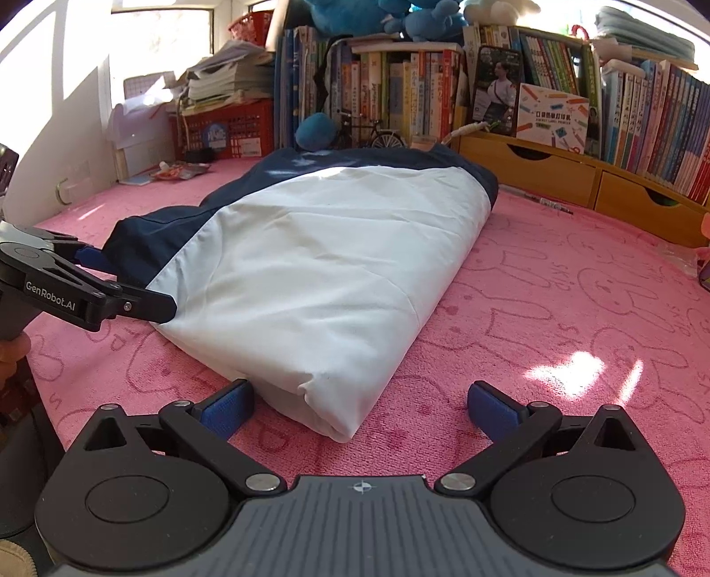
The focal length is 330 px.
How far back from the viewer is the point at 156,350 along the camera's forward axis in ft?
0.57

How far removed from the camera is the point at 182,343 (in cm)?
16.5

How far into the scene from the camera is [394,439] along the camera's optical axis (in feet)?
0.43

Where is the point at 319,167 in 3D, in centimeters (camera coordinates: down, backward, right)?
(-11.2, -29.2, -3.3)

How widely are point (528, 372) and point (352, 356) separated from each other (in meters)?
0.11

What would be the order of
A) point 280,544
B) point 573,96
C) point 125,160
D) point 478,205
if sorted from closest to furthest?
1. point 280,544
2. point 478,205
3. point 573,96
4. point 125,160

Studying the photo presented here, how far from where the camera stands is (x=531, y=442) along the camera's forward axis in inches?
2.53

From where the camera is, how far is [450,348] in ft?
0.59

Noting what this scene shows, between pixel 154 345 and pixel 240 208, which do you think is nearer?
pixel 154 345

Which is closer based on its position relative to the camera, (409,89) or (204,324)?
(204,324)

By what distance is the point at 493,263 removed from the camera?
0.886 ft

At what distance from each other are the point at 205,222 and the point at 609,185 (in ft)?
1.78

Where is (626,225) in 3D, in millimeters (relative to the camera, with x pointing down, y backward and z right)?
(-104, -382, 420)

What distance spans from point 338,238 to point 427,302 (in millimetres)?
62

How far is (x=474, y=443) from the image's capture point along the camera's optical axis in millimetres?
129

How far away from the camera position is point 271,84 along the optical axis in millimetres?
607

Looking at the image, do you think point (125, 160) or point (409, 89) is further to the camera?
point (125, 160)

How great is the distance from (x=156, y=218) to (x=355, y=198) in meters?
0.16

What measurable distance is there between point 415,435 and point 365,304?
0.06m

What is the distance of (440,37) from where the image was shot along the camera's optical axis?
0.46 m

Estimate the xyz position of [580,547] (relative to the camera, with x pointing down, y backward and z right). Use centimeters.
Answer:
(3.9, -3.0, 3.4)

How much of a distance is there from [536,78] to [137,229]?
0.61 m

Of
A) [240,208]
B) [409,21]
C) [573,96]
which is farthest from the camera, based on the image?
[409,21]
